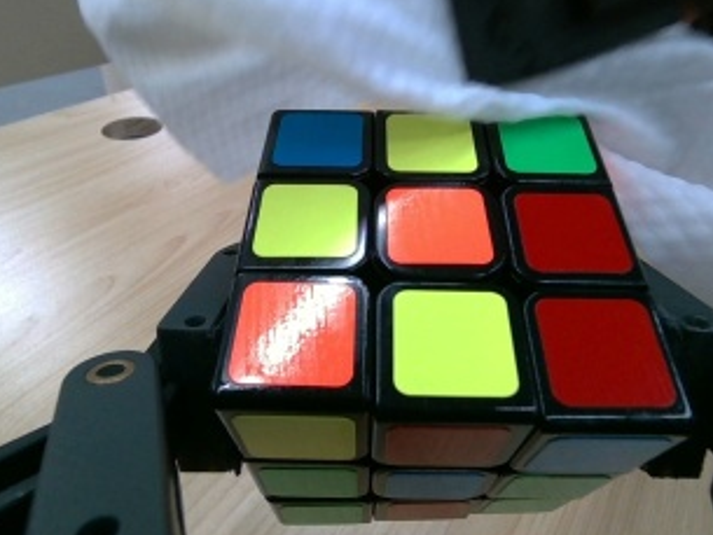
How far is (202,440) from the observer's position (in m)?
0.080

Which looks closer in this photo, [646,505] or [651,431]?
[651,431]

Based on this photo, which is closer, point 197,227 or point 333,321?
point 333,321

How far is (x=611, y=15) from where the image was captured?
88mm

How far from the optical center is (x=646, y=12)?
3.53 inches

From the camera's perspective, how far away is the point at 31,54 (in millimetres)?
1419

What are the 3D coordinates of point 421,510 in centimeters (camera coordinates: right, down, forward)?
(1.2, 4.5, 9.4)

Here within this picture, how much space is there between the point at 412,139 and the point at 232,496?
154 mm

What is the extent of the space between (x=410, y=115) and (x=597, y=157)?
3.3 centimetres

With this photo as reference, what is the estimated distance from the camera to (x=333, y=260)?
0.075 m

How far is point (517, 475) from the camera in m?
0.077

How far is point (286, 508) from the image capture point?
9.5 cm

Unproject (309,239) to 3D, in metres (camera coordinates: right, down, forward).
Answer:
(-0.007, -0.004, 0.077)

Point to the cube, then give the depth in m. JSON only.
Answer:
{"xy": [450, 290], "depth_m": 0.072}

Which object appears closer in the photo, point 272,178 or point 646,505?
point 272,178

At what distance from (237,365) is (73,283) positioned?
0.823 ft

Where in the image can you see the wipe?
(363, 66)

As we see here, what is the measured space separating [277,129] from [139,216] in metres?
0.271

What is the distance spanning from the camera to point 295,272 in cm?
7.4
